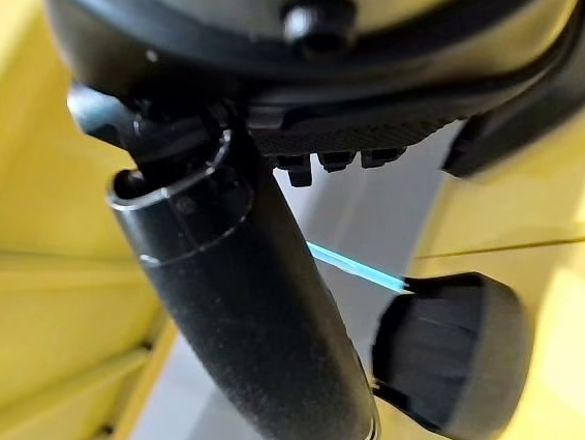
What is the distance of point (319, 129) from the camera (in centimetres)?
6.5

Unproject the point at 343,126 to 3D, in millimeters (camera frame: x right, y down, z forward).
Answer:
(11, -19, 65)

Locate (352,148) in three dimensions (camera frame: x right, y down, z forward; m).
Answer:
(0.015, -0.017, 0.076)

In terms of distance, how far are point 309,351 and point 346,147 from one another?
0.048m

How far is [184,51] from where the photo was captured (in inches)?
1.89

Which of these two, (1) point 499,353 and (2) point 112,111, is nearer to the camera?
(2) point 112,111

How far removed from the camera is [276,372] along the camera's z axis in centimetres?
6.6

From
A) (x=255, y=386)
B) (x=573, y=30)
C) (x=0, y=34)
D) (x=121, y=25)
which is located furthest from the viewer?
(x=573, y=30)

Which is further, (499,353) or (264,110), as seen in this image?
(499,353)

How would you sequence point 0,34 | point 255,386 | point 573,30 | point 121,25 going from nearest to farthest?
1. point 121,25
2. point 255,386
3. point 0,34
4. point 573,30

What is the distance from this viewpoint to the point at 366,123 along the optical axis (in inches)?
2.51

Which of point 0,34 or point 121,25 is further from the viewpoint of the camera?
point 0,34

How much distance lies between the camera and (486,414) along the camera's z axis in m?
0.210

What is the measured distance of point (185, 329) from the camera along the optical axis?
6.5cm

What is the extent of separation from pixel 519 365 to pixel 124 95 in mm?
278

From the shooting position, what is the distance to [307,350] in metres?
0.066

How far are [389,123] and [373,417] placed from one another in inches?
2.96

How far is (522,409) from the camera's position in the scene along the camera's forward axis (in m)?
0.199

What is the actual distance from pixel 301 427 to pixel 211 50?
0.261 feet

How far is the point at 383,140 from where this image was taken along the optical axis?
0.072 meters

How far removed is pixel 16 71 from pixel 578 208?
0.373 metres

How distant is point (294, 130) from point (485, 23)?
35mm

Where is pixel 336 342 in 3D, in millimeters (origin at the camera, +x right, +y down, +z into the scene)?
(10, 28, 70)
